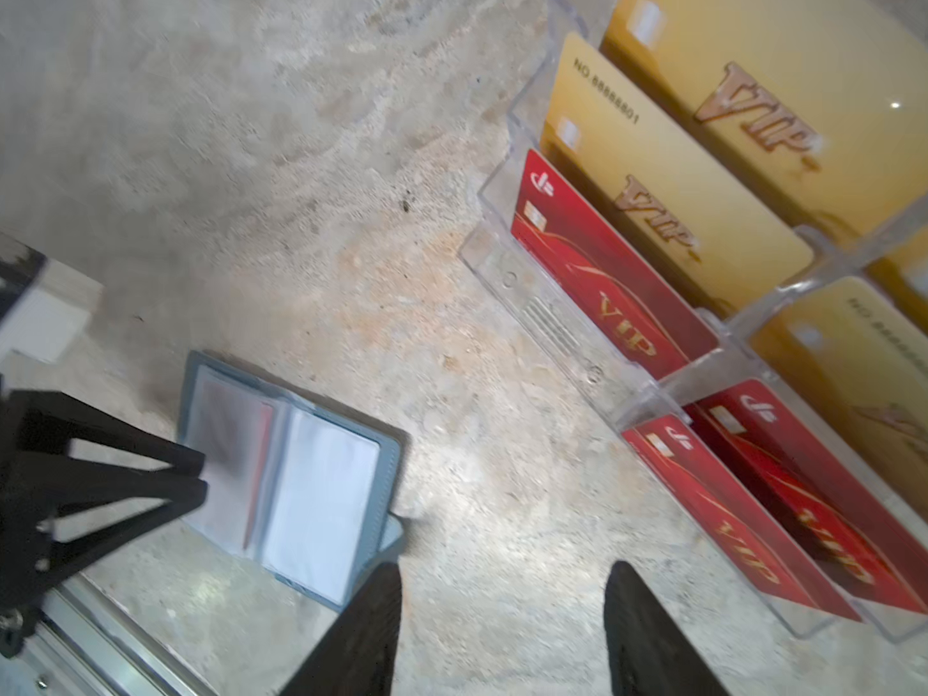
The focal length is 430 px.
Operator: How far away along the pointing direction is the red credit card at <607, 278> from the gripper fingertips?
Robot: 8.6cm.
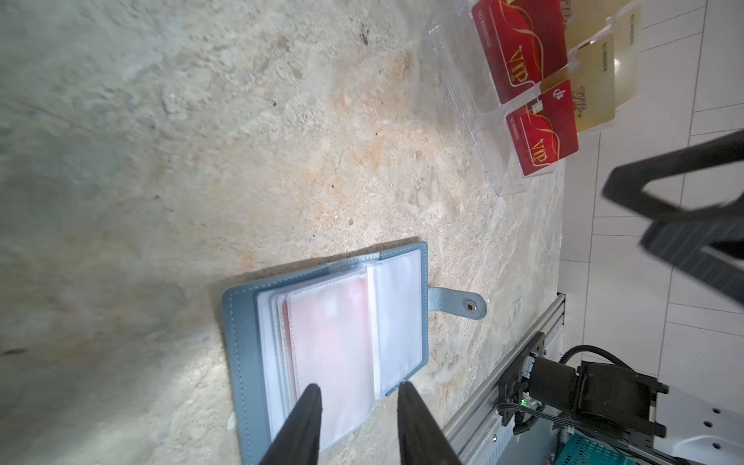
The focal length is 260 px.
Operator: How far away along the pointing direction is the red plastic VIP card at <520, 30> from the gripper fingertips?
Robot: 19.8cm.
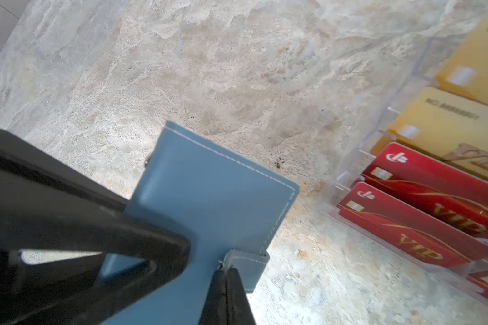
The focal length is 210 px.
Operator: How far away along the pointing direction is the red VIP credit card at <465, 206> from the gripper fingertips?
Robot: 4.5cm.
